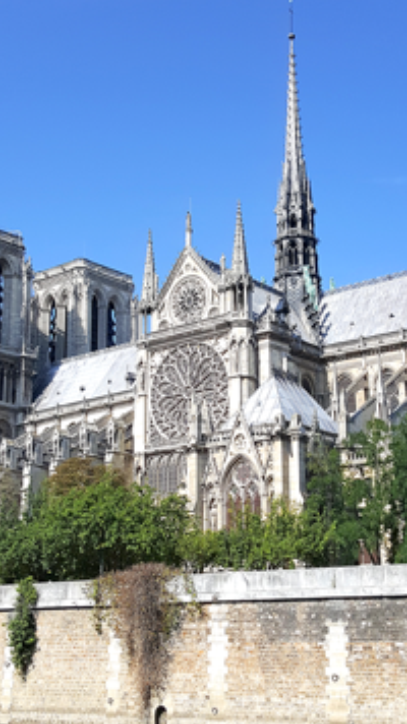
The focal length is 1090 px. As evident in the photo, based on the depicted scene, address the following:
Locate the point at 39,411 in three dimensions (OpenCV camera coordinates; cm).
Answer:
(-1132, 346, 7621)

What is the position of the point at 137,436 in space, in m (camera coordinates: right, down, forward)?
(-3.58, 4.05, 59.63)

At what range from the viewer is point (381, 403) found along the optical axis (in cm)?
4854

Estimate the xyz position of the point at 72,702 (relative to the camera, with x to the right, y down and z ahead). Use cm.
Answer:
(-335, 871, 2805)

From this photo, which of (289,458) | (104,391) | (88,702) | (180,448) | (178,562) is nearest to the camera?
(88,702)

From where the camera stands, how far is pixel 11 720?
29456 mm

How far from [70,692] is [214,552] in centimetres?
817

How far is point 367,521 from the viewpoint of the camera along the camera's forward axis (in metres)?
34.2

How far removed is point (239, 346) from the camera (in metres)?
55.6

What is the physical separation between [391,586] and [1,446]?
1961 inches

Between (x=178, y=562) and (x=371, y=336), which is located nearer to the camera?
(x=178, y=562)

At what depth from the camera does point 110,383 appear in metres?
74.8

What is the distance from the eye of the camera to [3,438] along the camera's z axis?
76.2 metres

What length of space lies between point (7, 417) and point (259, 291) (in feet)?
84.8

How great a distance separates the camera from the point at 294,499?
132 feet

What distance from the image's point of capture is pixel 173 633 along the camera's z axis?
1040 inches

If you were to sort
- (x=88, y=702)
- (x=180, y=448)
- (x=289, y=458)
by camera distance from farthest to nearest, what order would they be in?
(x=180, y=448), (x=289, y=458), (x=88, y=702)

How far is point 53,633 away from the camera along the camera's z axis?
96.1 feet

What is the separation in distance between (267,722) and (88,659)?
5.98 metres

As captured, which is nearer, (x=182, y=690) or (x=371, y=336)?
(x=182, y=690)

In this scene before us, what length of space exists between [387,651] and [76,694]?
29.8 feet

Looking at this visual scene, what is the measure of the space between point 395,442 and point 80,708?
12.8 m

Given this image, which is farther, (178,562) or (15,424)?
(15,424)
